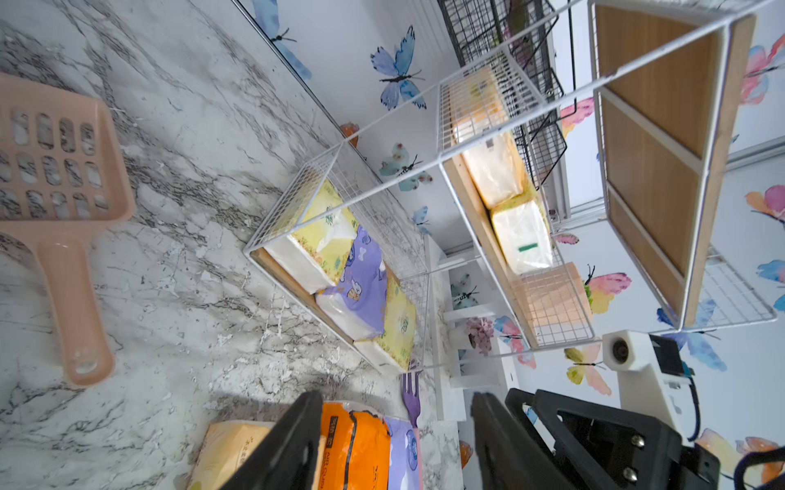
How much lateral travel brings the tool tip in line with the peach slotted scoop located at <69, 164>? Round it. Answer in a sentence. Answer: The off-center distance of the peach slotted scoop located at <69, 164> from the gripper centerline is 24 centimeters left.
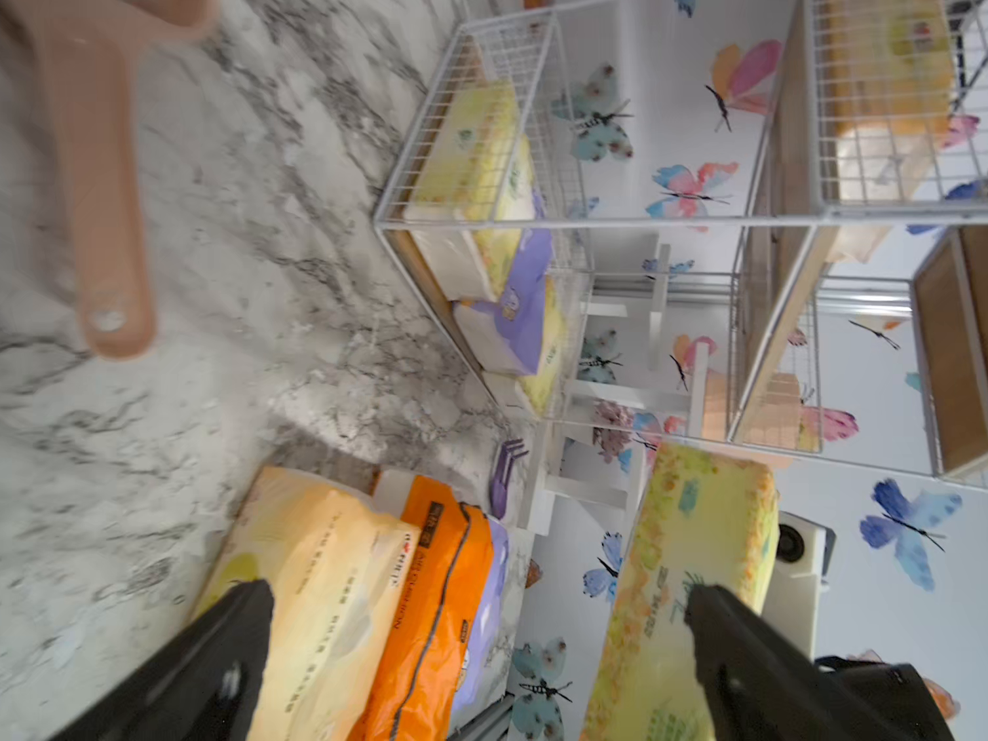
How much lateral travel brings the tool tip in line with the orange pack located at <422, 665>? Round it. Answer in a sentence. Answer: The off-center distance of the orange pack located at <422, 665> from the gripper centerline is 3 centimeters left.
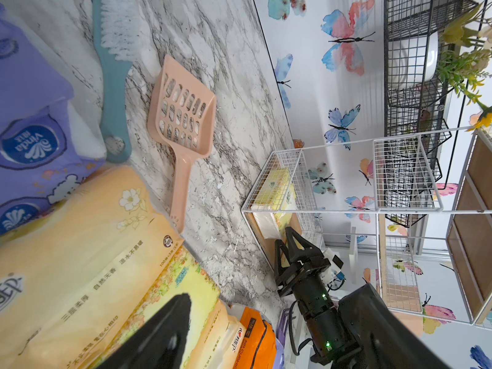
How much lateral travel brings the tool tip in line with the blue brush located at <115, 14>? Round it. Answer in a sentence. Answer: The off-center distance of the blue brush located at <115, 14> from the gripper centerline is 15 centimeters left.
